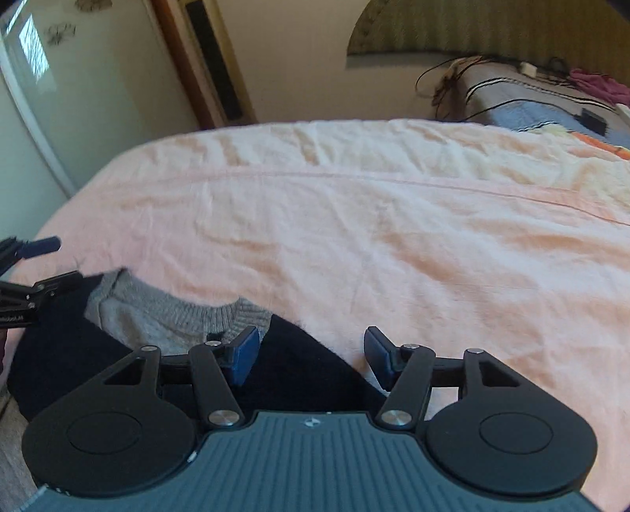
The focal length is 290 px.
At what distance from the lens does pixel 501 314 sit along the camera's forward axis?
0.498 feet

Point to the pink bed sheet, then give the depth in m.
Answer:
[374, 221], 0.232 m

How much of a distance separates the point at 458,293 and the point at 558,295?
7.7 centimetres

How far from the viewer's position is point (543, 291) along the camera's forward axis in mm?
150

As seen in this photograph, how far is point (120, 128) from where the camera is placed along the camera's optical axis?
0.854 m

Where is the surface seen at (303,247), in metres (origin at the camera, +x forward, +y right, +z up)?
(0.228, -0.006, 0.013)

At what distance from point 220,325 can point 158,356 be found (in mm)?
113

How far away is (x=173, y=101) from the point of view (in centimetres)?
109.3

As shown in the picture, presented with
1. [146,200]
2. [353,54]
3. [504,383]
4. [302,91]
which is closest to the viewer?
[504,383]

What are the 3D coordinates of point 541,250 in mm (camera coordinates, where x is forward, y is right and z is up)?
(170, 172, 10)

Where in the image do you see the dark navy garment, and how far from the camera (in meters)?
(299,370), 0.159 meters

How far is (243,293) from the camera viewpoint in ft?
0.690

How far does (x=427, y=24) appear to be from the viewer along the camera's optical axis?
2.253 ft

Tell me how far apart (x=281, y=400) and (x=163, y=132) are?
51.47 inches

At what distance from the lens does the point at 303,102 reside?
1075mm

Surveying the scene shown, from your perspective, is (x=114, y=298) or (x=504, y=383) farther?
(x=114, y=298)

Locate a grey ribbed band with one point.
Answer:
(172,316)

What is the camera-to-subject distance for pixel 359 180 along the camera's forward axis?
0.273 metres

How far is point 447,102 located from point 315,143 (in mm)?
692

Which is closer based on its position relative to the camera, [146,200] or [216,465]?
[216,465]
